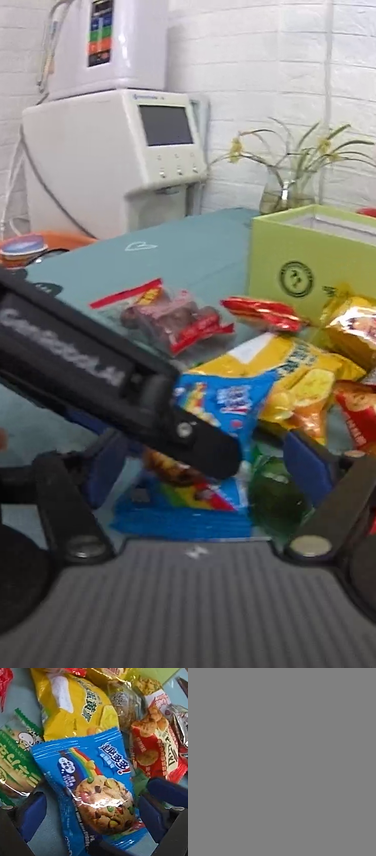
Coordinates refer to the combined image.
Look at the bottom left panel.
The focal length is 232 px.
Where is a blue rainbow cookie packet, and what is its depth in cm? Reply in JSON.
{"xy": [94, 784], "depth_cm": 14.6}
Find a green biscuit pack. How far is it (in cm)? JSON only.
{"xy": [7, 763], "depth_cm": 14.7}
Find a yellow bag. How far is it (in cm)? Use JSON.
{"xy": [78, 704], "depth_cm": 20.5}
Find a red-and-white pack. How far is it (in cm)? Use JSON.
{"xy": [156, 747], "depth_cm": 23.1}
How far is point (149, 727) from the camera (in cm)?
22.5
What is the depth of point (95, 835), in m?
0.134
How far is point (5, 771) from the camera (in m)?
0.143
